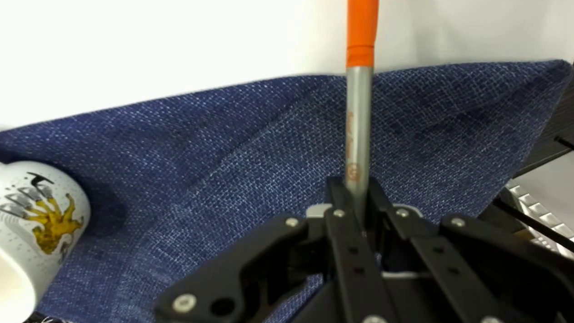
Now find how far the cup seen at (47, 216) is from the marker seen at (358, 111). (in inches) Just the number. 8.2
What's the camera's distance to pixel (292, 58) in inches? Just the number. 8.5
Determine whether the cup seen at (47, 216) or the marker seen at (358, 111) is closer to the camera. marker
16 in — is the table seen at (155, 43) closer than that to the camera? True or false? True.
So is pixel (531, 108) further from the camera than 6 in, would you say? True or false? True.
Does the camera see pixel (126, 228) from a shorter distance than pixel (257, 235)? True or false? False.
What is the distance between the camera and pixel (250, 239) in inches? Just the number. 4.3
